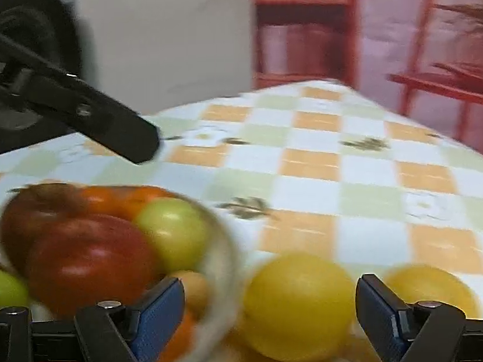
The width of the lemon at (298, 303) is 52 mm.
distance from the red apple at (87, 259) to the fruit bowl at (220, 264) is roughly 82 mm
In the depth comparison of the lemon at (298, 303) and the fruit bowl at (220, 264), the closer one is the lemon.
